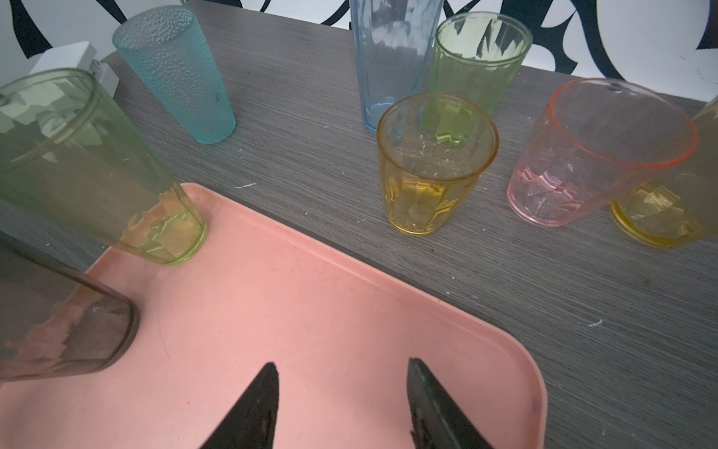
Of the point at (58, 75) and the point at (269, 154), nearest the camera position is the point at (58, 75).
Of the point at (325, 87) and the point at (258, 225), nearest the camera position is the point at (258, 225).
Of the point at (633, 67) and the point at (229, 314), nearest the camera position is the point at (229, 314).
